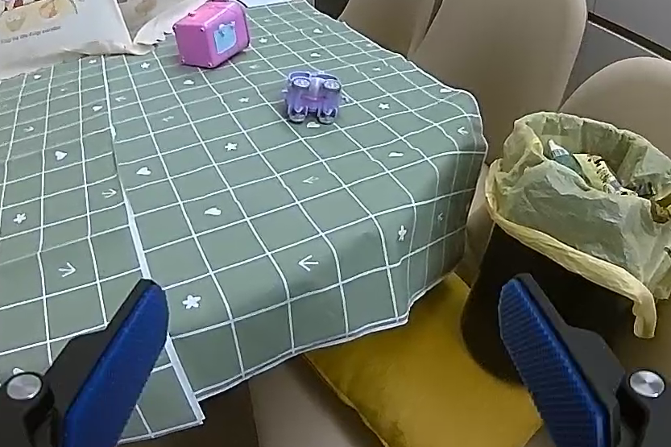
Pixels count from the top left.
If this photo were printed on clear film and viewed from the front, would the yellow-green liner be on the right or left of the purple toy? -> right
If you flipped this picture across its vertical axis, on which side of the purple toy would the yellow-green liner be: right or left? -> left
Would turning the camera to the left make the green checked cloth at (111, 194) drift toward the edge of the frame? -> no
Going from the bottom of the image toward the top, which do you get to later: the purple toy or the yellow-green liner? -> the purple toy
